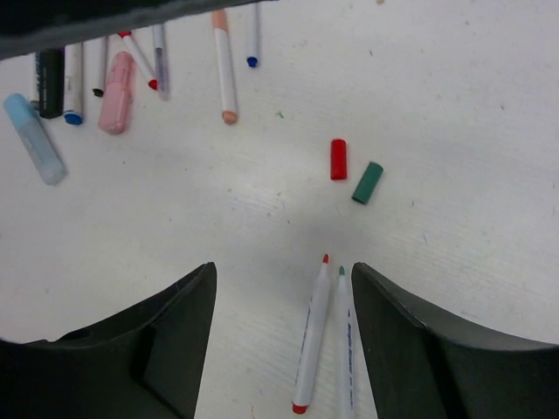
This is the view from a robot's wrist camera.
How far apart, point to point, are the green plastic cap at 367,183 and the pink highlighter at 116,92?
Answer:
Measured in 3D, the distance from the green plastic cap at 367,183 to the pink highlighter is 0.258 metres.
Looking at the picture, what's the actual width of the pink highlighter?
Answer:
For the pink highlighter, the width is 0.026 metres.
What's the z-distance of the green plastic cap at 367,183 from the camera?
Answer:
The green plastic cap at 367,183 lies at roughly 0.253 metres from the camera.
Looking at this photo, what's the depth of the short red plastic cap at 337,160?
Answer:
The camera sees the short red plastic cap at 337,160 at a depth of 0.263 metres.
